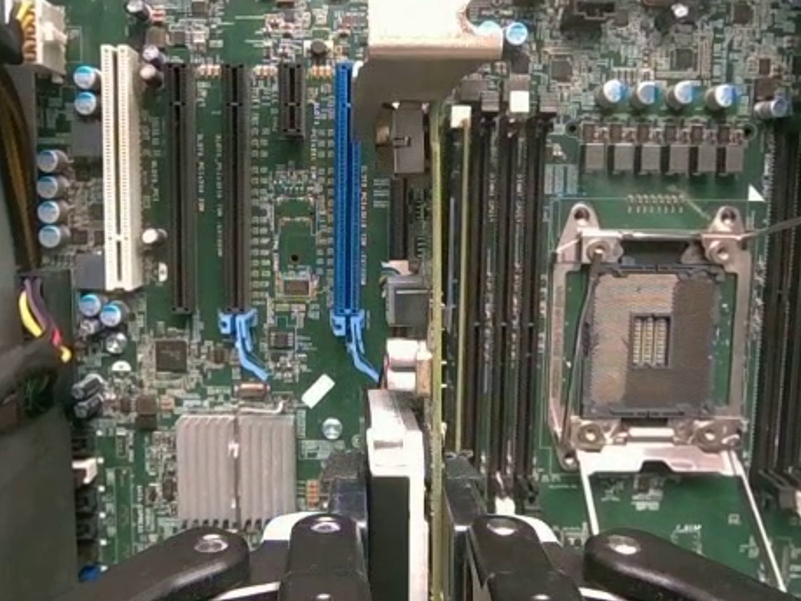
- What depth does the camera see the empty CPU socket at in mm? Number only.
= 261
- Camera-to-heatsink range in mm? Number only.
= 259
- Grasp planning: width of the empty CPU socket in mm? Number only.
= 74
